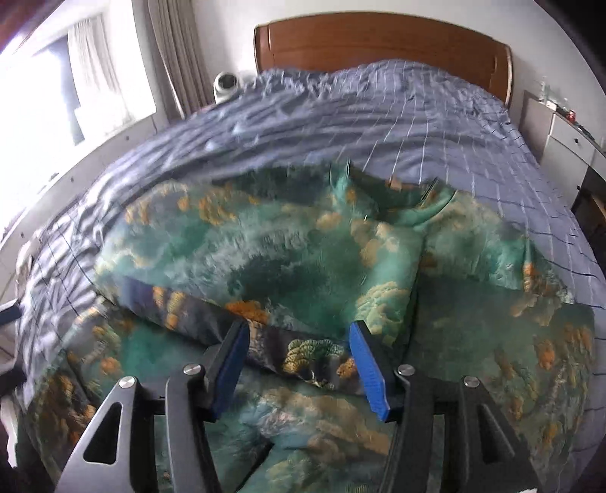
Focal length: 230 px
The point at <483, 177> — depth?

~329 mm.

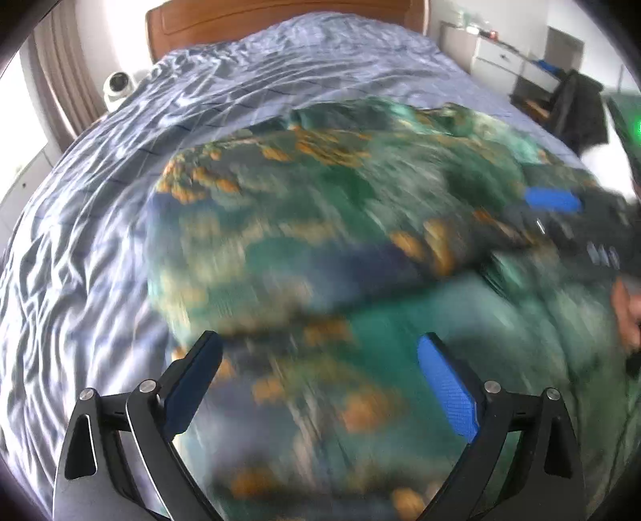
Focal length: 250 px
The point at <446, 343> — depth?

~114 mm.

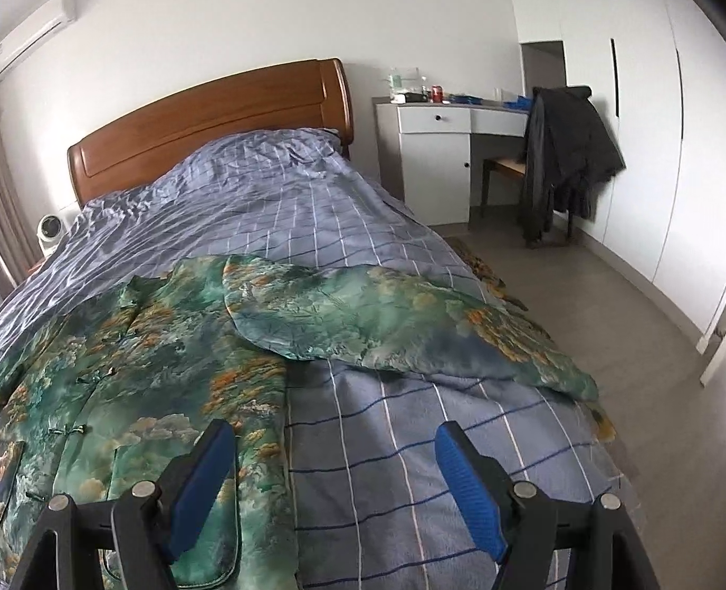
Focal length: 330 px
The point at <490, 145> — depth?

~1836 mm.

